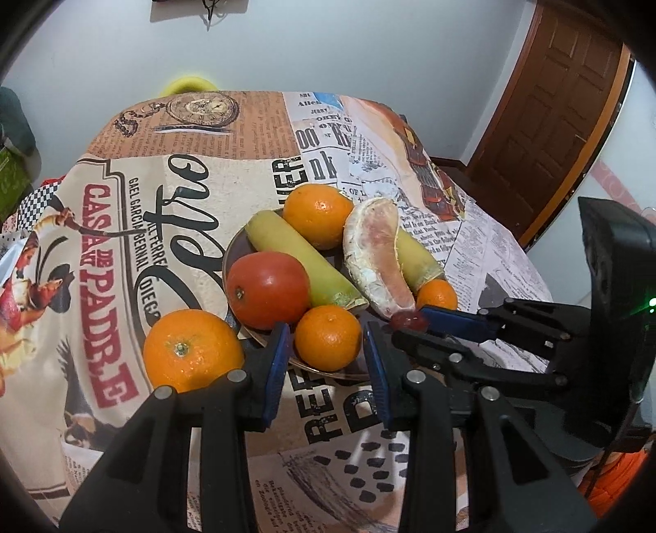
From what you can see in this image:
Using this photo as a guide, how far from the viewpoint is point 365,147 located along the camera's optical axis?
368 mm

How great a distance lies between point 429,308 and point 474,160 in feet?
7.256

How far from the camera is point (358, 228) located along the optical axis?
0.194 m

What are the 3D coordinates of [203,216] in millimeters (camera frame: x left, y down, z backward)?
(131, -50, -237)

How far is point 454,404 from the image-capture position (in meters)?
0.064

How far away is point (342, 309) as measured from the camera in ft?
0.469

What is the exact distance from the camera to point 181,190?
0.247 metres

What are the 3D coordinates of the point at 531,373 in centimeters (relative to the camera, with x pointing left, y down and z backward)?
(-9.7, 5.3, -8.3)

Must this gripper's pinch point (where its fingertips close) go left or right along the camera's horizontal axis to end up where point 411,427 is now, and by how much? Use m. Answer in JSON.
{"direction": "right", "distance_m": 0.026}

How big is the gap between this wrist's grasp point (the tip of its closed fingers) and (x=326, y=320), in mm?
6

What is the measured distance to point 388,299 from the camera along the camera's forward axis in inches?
7.25

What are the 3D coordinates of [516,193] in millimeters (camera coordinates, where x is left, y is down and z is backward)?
(-1454, -546, -1495)

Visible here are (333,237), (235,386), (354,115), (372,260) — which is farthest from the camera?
(354,115)

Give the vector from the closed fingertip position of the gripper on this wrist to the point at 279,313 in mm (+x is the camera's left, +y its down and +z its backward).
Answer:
(27, -8, -5)

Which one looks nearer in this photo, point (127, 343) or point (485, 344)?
point (127, 343)

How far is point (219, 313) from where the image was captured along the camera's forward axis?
17.3cm

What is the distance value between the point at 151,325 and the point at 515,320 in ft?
0.819

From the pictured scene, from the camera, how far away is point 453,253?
27.4cm

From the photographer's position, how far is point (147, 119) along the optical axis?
0.856 ft

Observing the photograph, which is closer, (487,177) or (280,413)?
(280,413)

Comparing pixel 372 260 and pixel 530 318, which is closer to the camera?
pixel 530 318

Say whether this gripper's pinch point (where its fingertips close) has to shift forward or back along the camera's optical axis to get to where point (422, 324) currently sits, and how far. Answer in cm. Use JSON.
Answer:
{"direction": "forward", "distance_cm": 3.1}

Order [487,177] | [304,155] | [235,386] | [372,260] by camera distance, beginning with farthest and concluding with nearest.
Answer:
[487,177] > [304,155] > [372,260] > [235,386]

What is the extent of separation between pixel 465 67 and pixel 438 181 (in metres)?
1.599

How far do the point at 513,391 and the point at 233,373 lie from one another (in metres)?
0.120

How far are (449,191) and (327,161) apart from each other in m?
0.215

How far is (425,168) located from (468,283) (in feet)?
0.796
